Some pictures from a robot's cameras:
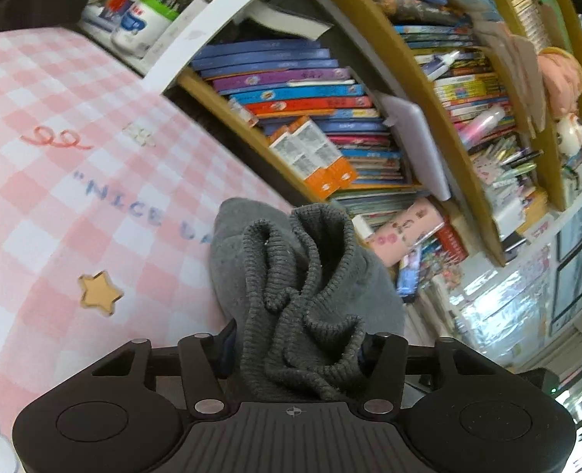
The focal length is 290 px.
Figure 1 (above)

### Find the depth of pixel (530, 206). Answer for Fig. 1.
25 in

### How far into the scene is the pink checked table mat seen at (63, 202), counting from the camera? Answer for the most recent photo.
5 in

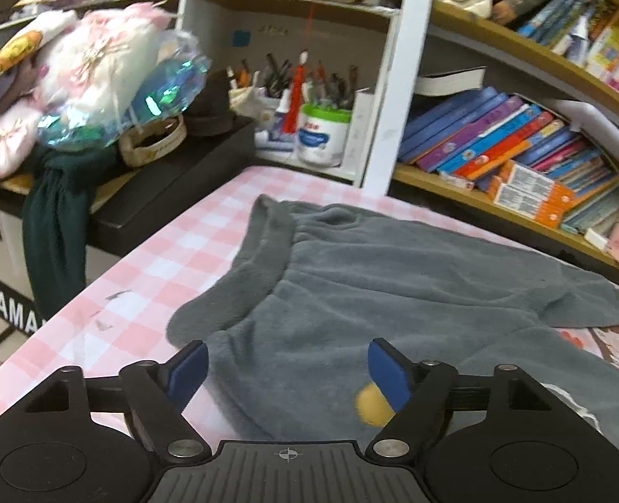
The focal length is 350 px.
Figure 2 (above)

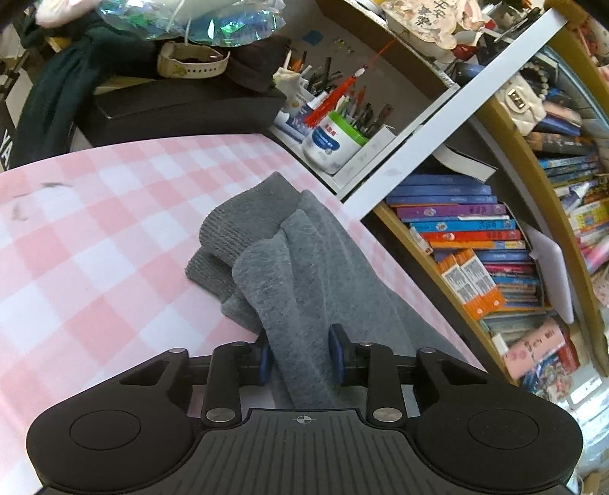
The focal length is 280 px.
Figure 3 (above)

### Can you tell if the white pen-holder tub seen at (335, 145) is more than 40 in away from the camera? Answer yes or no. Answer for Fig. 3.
no

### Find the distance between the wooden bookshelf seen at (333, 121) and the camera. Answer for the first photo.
20 in

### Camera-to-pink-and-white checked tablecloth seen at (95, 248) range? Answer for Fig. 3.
5 in

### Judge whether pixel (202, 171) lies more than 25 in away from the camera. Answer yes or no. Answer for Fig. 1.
no

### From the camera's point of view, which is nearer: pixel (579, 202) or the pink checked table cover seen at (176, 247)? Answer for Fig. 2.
the pink checked table cover seen at (176, 247)

